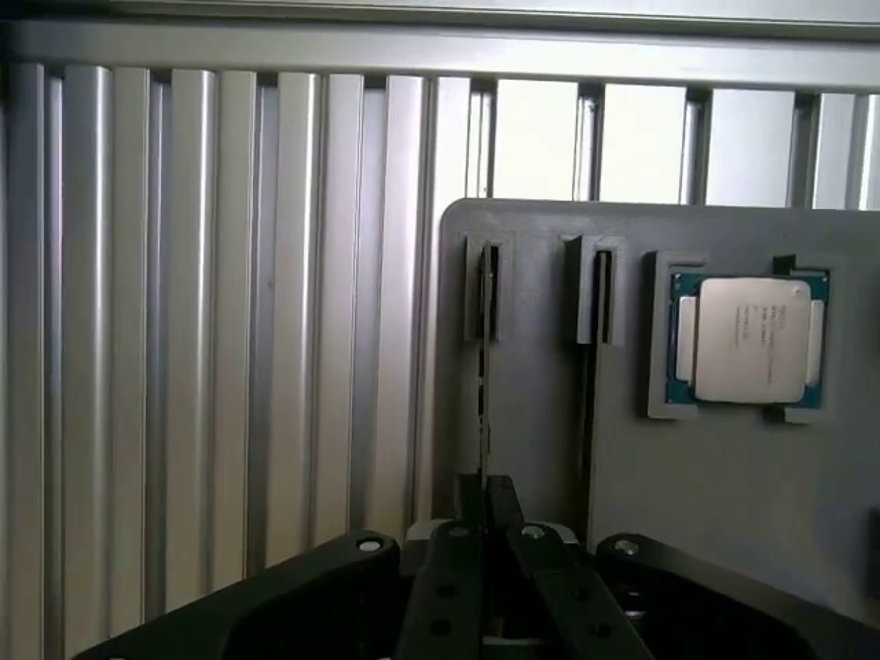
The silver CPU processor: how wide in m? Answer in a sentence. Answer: It's about 0.049m across.
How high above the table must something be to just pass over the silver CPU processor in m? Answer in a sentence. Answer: It reaches 0.022m.
